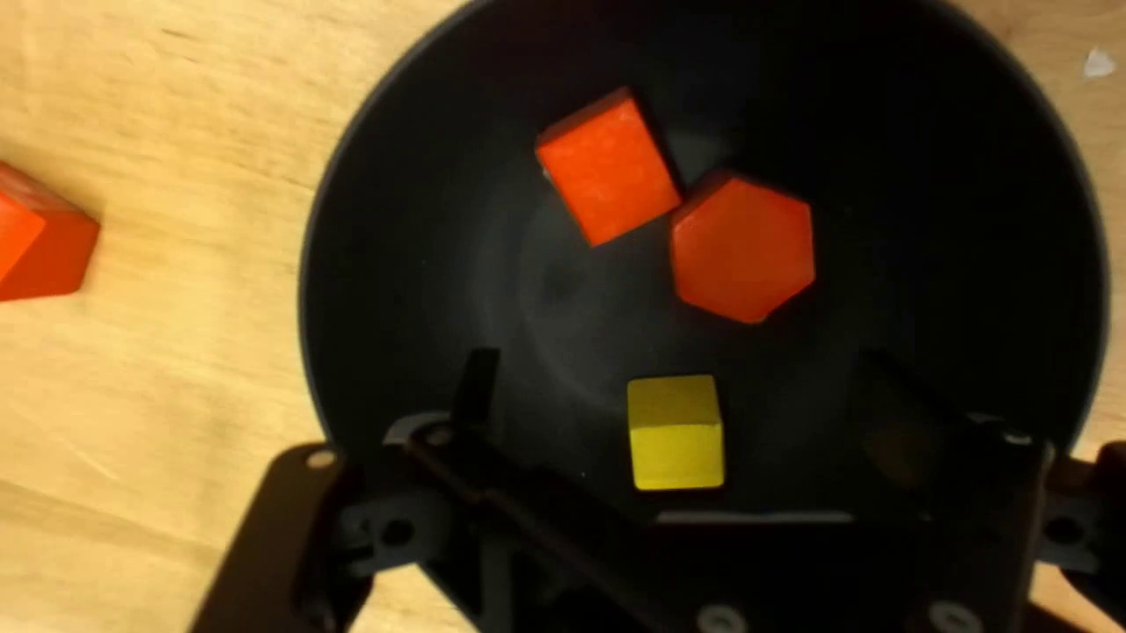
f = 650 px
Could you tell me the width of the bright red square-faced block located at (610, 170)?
Around 2.8 centimeters
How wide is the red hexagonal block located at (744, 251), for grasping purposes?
Around 4.0 centimeters
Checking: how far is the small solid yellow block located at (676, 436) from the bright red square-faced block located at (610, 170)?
Around 8.0 centimeters
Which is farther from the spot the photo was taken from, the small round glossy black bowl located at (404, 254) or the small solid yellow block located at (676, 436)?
The small solid yellow block
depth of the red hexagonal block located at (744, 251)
Around 17.1 centimeters
